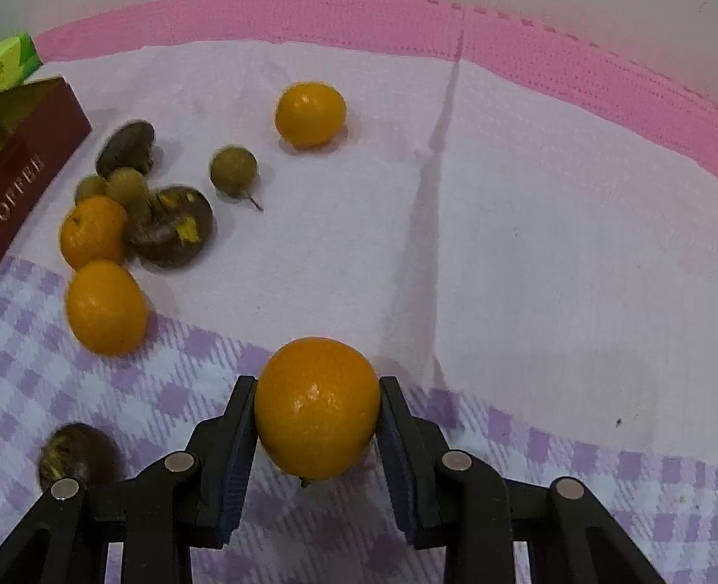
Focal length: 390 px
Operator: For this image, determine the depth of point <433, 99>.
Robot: 244 millimeters
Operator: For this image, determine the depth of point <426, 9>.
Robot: 322 millimeters
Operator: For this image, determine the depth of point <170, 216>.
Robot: 155 millimeters
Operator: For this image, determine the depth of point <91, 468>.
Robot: 104 millimeters
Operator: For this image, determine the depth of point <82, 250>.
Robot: 143 millimeters
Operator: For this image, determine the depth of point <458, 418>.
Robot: 129 millimeters
